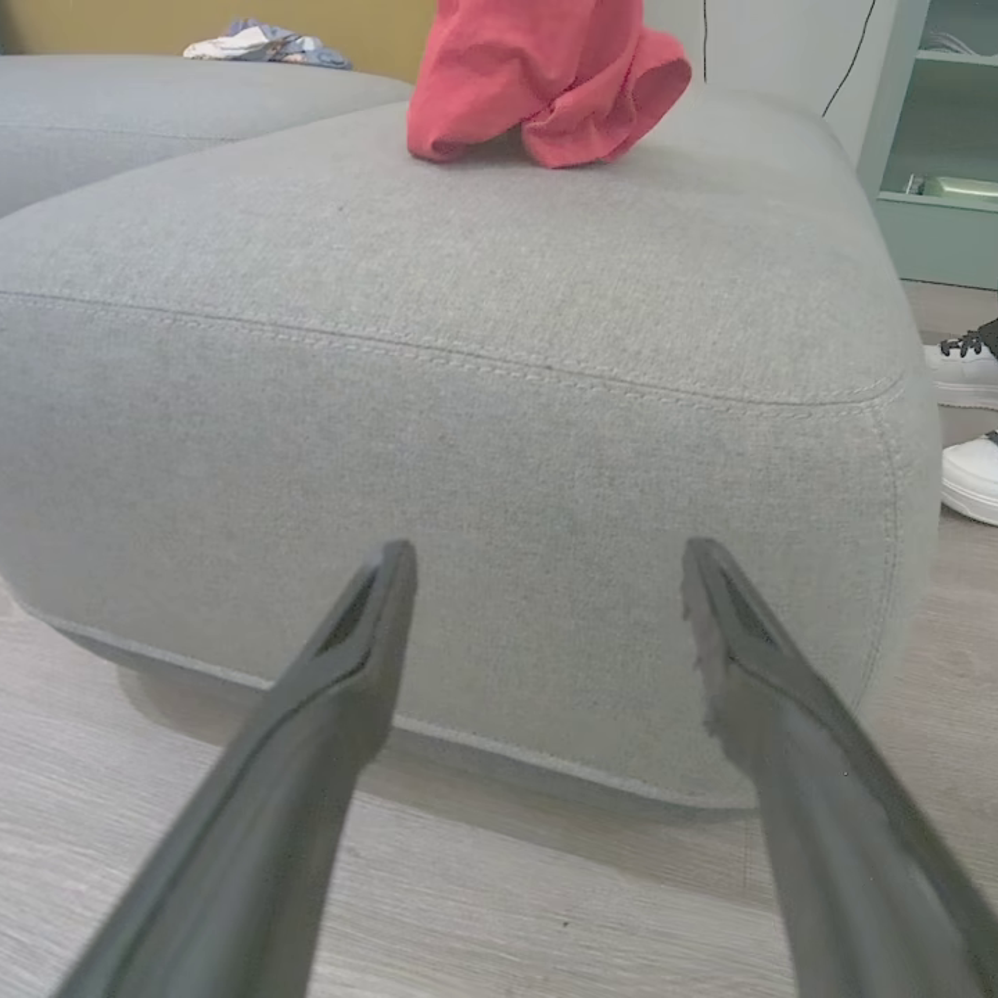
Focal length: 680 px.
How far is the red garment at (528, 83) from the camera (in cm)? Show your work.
Physical size ≈ 14.9 cm
Edge pixels: (417, 83), (688, 83)
Apparent size = 688 - 417 = 271 px
Distance = focal length * physical size / apparent size = 680 * 14.9 / 271 = 37.4 cm
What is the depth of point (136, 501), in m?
0.34
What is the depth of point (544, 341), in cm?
27.1
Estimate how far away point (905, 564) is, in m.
0.29
